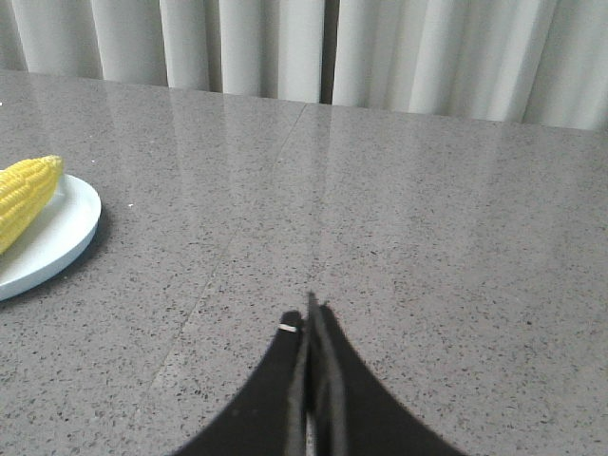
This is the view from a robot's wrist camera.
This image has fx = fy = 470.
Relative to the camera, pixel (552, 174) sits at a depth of 21 in.
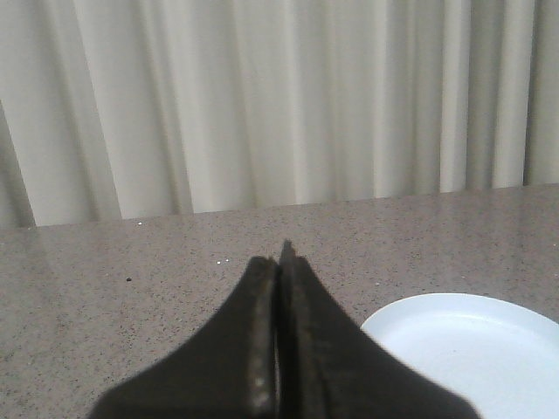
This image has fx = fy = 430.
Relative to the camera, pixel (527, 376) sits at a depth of 13 in.
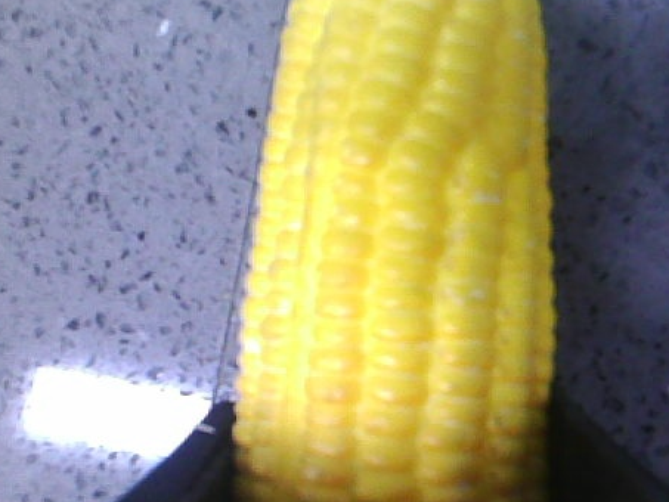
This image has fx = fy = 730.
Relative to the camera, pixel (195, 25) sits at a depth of 6 in.
